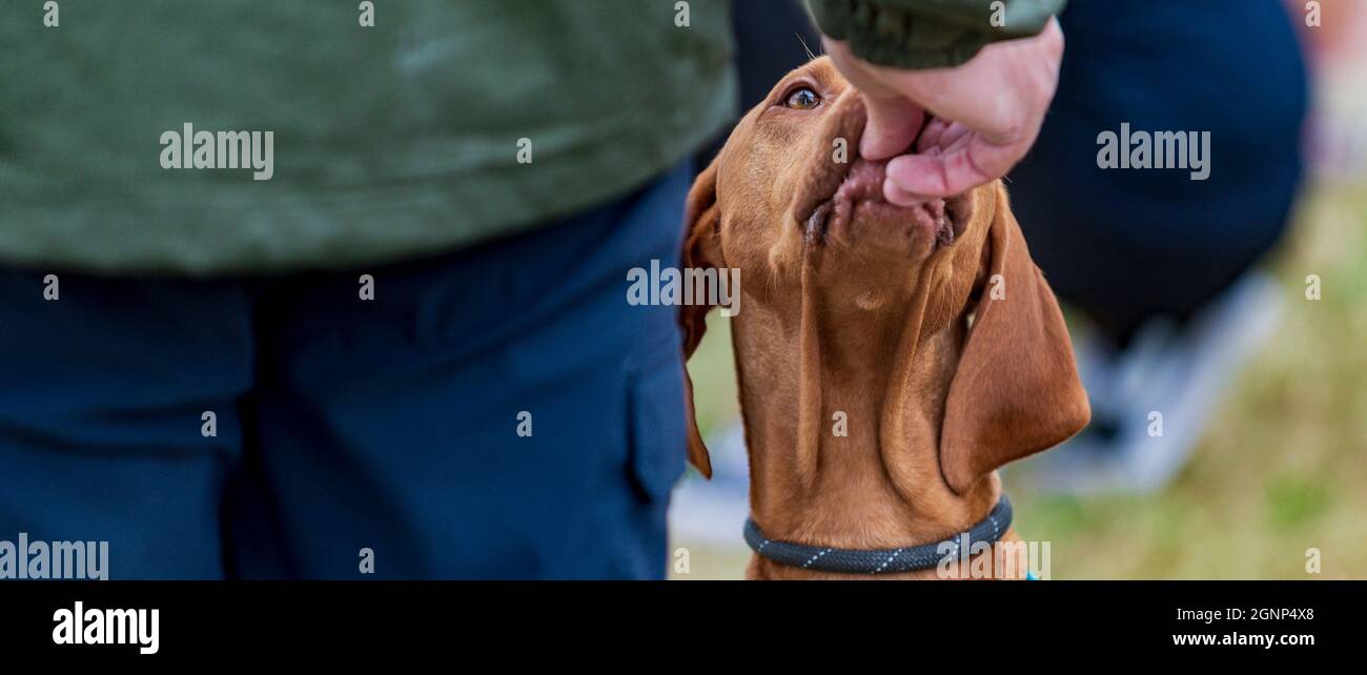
<question>I want to know how far the brown dog is from the camera. Reply in plain English.</question>
<answer>Looking through the camera, the brown dog is about 1.23 metres away.</answer>
<question>I want to know how far the blurred shoe near x=1158, y=392 is from the camera. Reply in plain English.</question>
<answer>Looking through the camera, the blurred shoe near x=1158, y=392 is about 1.76 metres away.</answer>
<question>I want to know how far the grey braided collar near x=879, y=555 is from the camera. Reply in plain English.</question>
<answer>Looking through the camera, the grey braided collar near x=879, y=555 is about 1.25 metres away.</answer>
<question>I want to know how far point x=429, y=229 is from the camera. Reply in plain English.</question>
<answer>Looking through the camera, point x=429, y=229 is about 0.94 metres away.</answer>
<question>I want to know how far point x=646, y=368 is from the camera. Reply in plain English.</question>
<answer>Looking through the camera, point x=646, y=368 is about 1.02 metres away.</answer>
<question>I want to know how far point x=1054, y=394 is from the camera. Reply in plain English.</question>
<answer>Looking through the camera, point x=1054, y=394 is about 1.23 metres away.</answer>
